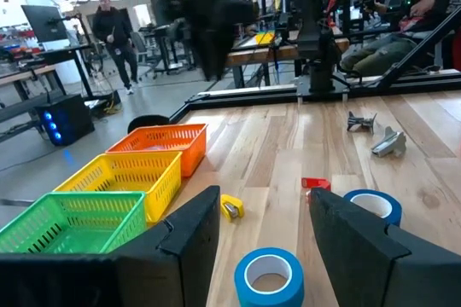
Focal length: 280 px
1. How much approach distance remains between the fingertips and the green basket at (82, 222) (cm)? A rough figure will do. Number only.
22
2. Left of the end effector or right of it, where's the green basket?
left
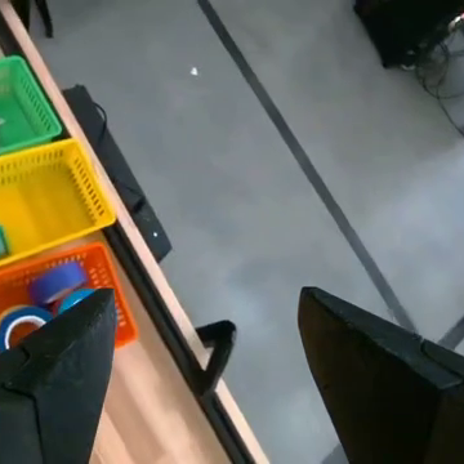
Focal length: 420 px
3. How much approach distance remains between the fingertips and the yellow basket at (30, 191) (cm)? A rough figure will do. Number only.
40
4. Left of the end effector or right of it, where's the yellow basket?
left
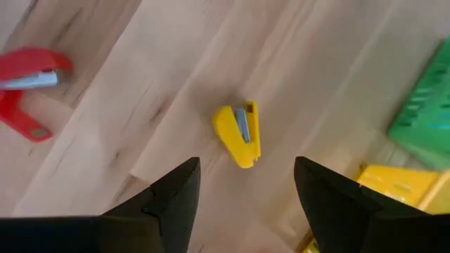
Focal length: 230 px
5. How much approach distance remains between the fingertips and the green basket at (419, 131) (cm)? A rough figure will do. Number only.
4
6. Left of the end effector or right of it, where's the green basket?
right
